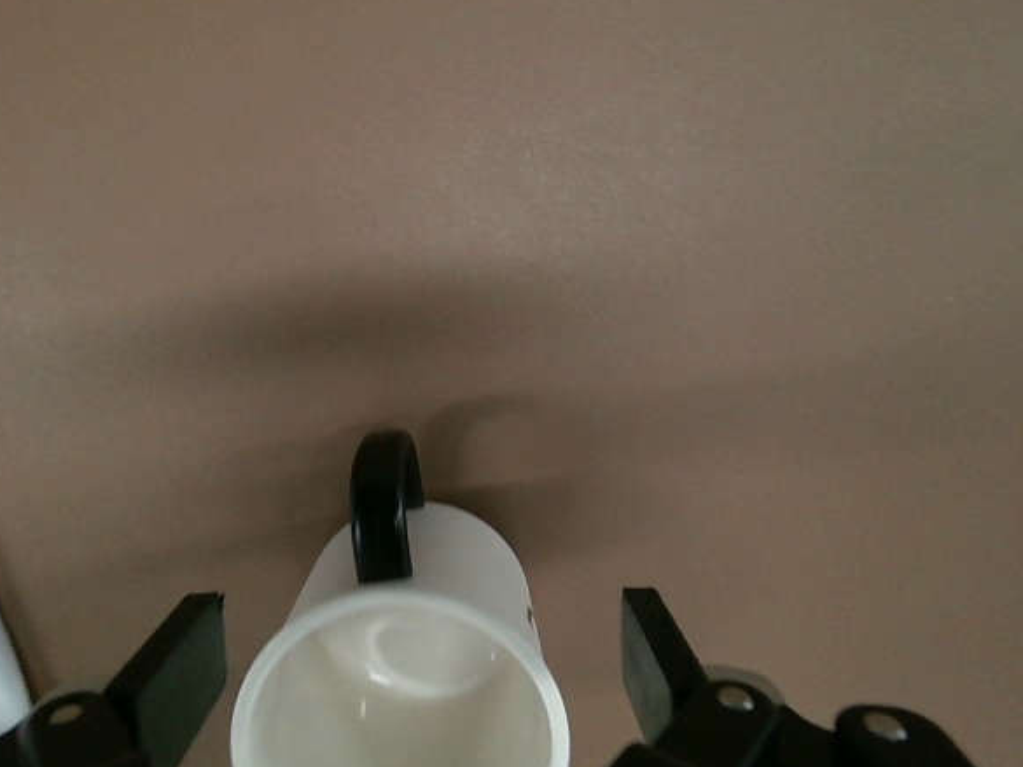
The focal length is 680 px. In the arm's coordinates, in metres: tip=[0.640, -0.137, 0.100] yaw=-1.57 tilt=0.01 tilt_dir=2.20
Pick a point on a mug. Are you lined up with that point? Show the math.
Mug: at (403, 666)
Where the gripper would land: (440, 476)
Error right in the picture: about -0.016 m
Error up in the picture: about -0.080 m
Picture right, in the arm's axes = (cos(yaw), sin(yaw)) = (cos(-1.57), sin(-1.57)) = (0.001, -1.000)
Picture up, in the arm's axes = (-sin(yaw), cos(yaw)) = (1.000, 0.001)
Move = error right * picture right + error up * picture up = -0.016 * (0.001, -1.000) + (-0.080) * (1.000, 0.001) = (-0.080, 0.016) m
Goal = tip + move = (0.640, -0.137) + (-0.080, 0.016) = (0.560, -0.121) m
Length of the move = sqrt((-0.080)^2 + 0.016^2) = 0.082 m
Lined up (within 0.02 m)? 0.082 >= 0.02, so no
